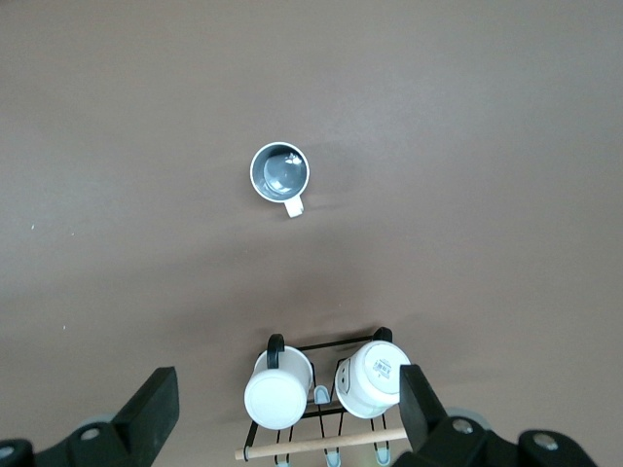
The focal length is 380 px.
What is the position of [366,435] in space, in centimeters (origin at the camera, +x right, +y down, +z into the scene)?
(7.4, 28.1, 52.5)

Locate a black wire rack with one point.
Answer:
[321,342]

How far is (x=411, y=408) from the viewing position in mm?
130

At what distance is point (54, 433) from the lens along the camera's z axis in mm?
713

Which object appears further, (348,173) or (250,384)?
(348,173)

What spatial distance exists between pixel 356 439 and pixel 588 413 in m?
0.452

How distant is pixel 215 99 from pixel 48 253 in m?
0.398

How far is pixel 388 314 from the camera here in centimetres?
64.6

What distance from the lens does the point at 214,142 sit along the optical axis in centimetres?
60.8

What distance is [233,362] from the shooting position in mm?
673

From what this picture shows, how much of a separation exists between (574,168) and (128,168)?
2.373 ft

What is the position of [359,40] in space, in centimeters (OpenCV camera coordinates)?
(7.0, -29.8, 57.3)

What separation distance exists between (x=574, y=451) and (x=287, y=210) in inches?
21.66

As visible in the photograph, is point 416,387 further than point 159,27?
No

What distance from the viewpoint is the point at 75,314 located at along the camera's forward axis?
669 millimetres

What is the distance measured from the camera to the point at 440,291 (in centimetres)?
63.6

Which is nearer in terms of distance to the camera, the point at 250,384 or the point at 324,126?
the point at 250,384

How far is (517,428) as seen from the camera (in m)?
0.675
